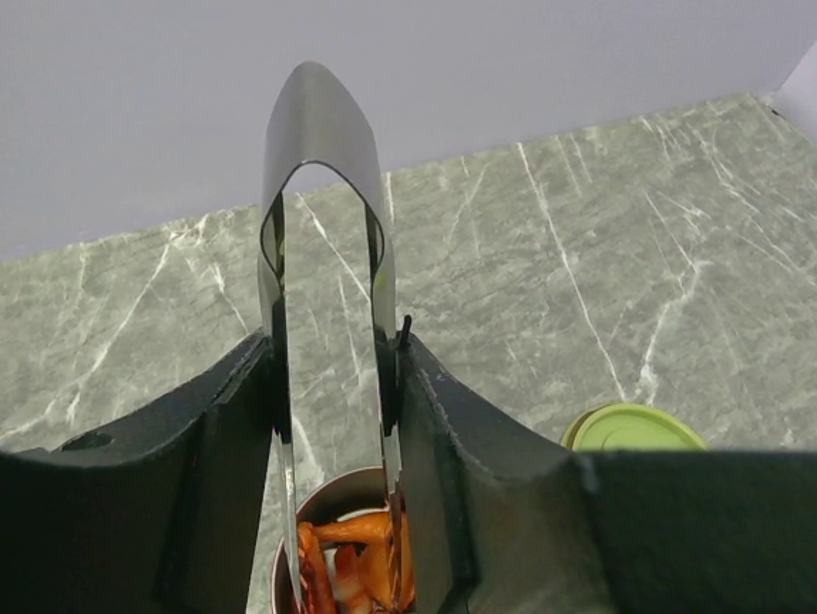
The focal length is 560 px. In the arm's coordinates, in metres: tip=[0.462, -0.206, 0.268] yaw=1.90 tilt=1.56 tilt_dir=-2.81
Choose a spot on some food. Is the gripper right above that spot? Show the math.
Food: at (363, 539)
Where the gripper would land: (325, 539)
Offset right in the image: about 0.021 m
Offset up in the image: about 0.002 m
Image right, in the arm's axes = (cos(yaw), sin(yaw)) = (cos(1.90), sin(1.90)) = (-0.323, 0.946)
Image up, in the arm's axes = (-sin(yaw), cos(yaw)) = (-0.946, -0.323)
Move = offset right * image right + offset up * image up = 0.021 * (-0.323, 0.946) + 0.002 * (-0.946, -0.323) = (-0.009, 0.019) m
Target = tip + move = (0.462, -0.206) + (-0.009, 0.019) = (0.453, -0.187) m
Length of the move = sqrt((-0.009)^2 + 0.019^2) = 0.021 m
Lined up (within 0.02 m)? 0.021 >= 0.02, so no
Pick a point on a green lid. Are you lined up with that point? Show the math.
Green lid: at (615, 428)
Where the gripper would land: (325, 539)
Offset right in the image: about 0.201 m
Offset up in the image: about 0.087 m
Image right, in the arm's axes = (cos(yaw), sin(yaw)) = (cos(1.90), sin(1.90)) = (-0.323, 0.946)
Image up, in the arm's axes = (-sin(yaw), cos(yaw)) = (-0.946, -0.323)
Move = offset right * image right + offset up * image up = 0.201 * (-0.323, 0.946) + 0.087 * (-0.946, -0.323) = (-0.147, 0.162) m
Target = tip + move = (0.462, -0.206) + (-0.147, 0.162) = (0.315, -0.044) m
Length of the move = sqrt((-0.147)^2 + 0.162^2) = 0.219 m
Lined up (within 0.02 m)? 0.219 >= 0.02, so no
